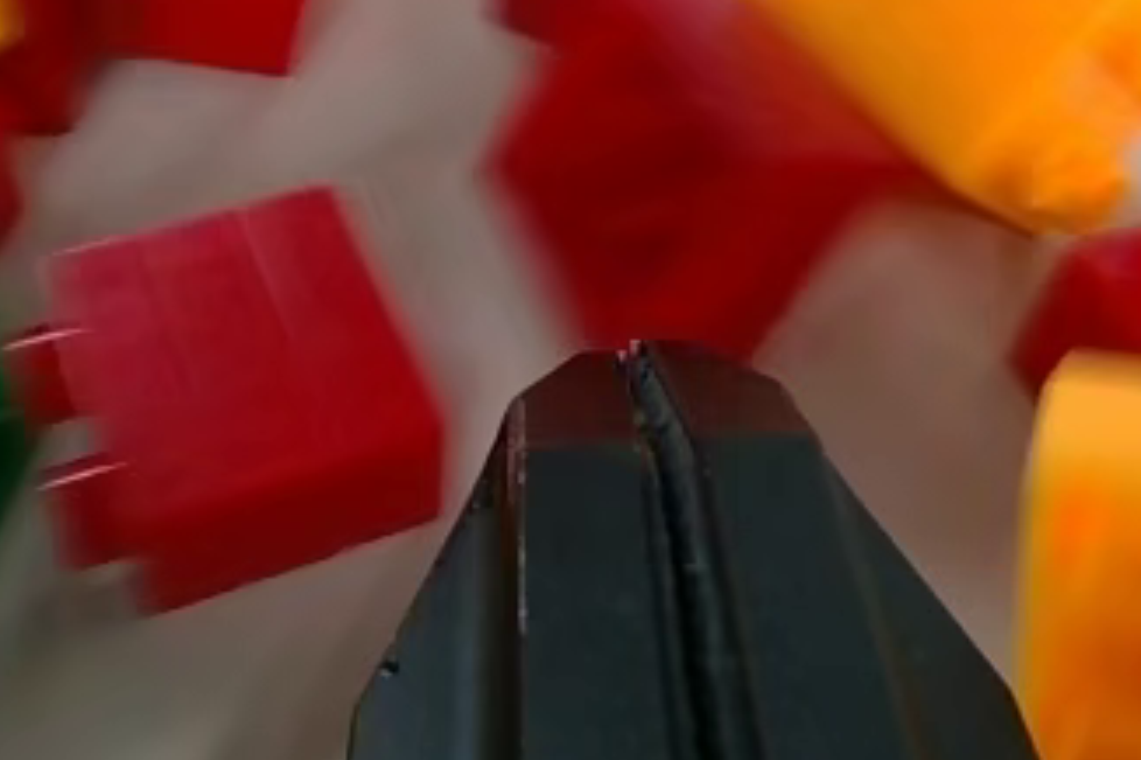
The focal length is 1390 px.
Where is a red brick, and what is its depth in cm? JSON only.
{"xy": [243, 387], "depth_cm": 11.5}
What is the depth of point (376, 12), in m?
0.183
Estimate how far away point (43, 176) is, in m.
0.157
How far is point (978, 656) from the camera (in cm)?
6.5
